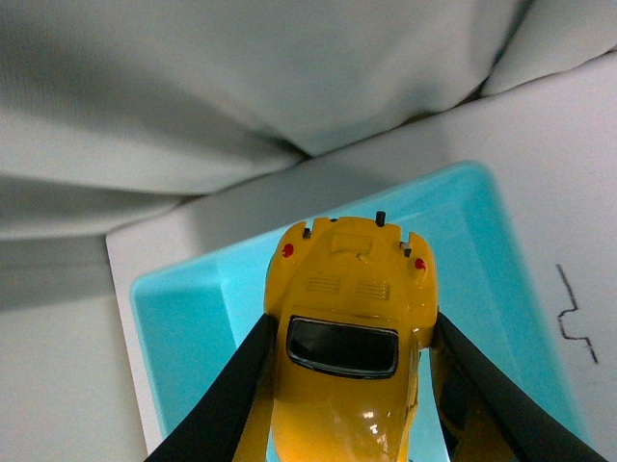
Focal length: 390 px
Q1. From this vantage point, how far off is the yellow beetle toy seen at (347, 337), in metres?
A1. About 0.08 metres.

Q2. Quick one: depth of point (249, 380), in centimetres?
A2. About 7 centimetres.

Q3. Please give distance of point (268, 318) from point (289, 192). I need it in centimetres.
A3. About 25 centimetres.

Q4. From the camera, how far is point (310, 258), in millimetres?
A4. About 89 millimetres.

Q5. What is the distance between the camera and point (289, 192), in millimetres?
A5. About 337 millimetres.

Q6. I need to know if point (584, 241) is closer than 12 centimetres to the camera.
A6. No.

